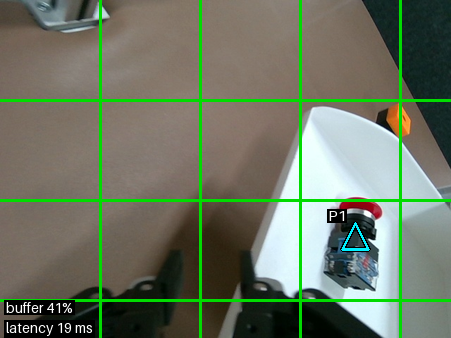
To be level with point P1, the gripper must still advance 7.5 centimeters.
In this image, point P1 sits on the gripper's right.
